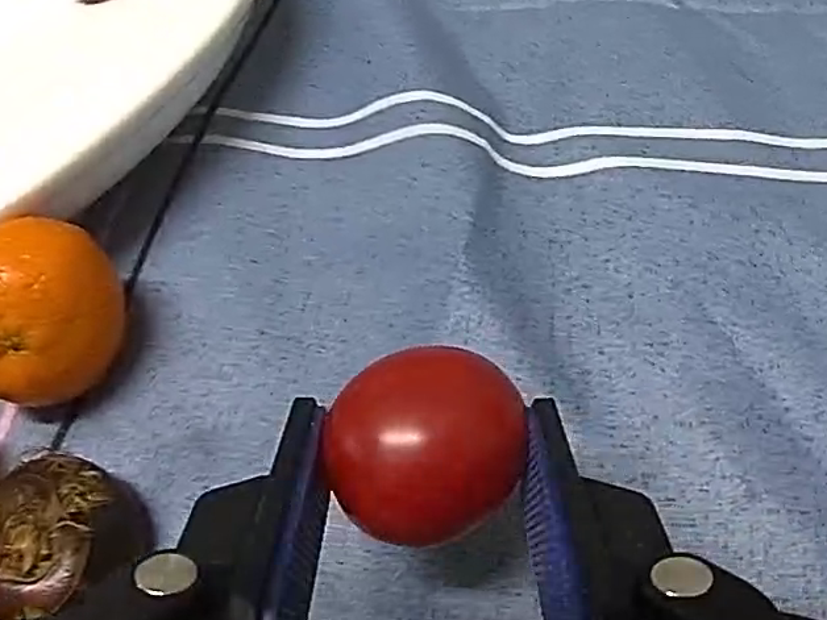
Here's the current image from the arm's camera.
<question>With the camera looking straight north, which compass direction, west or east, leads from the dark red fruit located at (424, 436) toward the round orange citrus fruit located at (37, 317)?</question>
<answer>West</answer>
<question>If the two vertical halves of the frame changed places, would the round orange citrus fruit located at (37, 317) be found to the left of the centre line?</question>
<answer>No</answer>
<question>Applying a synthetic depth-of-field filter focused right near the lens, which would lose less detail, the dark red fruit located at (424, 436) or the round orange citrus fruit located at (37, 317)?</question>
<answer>The dark red fruit</answer>
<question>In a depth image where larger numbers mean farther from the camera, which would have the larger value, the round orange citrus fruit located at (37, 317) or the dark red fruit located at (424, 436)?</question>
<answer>The round orange citrus fruit</answer>
